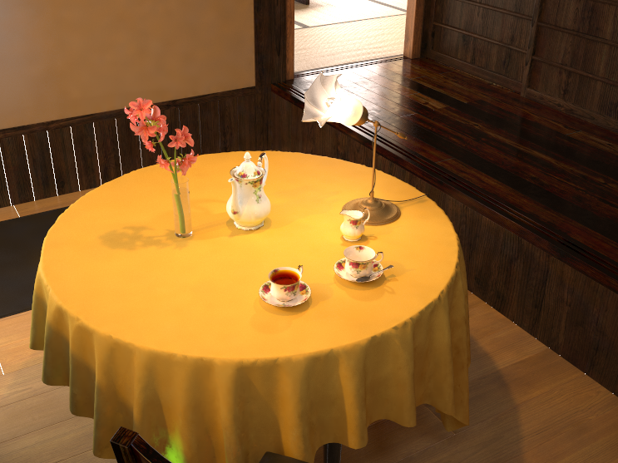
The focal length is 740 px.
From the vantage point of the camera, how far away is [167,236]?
232cm

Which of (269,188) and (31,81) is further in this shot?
(31,81)

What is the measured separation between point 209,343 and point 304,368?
246 mm

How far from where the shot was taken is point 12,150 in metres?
3.87

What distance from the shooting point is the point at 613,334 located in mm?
2682

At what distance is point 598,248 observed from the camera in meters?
2.80

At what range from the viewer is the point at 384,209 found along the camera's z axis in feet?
8.05

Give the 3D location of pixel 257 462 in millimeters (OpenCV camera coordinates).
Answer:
(-137, 610, 1958)

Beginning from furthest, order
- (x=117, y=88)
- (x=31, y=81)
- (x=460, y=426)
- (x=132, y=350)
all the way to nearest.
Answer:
(x=117, y=88), (x=31, y=81), (x=460, y=426), (x=132, y=350)

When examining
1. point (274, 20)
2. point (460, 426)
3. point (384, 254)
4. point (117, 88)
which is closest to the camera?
point (384, 254)

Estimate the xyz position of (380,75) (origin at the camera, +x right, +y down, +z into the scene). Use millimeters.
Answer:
(455, -996, 4686)

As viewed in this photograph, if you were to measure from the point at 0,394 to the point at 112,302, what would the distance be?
3.26ft

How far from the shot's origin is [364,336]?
74.3 inches

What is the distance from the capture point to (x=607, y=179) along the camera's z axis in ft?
11.0

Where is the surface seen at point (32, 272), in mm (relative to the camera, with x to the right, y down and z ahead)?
(-1285, 190, 3401)

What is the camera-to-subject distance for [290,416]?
1.86 m

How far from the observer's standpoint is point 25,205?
3995 millimetres

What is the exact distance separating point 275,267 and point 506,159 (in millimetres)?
1773

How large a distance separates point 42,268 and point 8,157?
198cm

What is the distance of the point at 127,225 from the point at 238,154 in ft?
2.21

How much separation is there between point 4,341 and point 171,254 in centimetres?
116

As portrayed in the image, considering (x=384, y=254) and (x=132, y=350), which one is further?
(x=384, y=254)

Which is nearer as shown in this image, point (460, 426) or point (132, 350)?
point (132, 350)
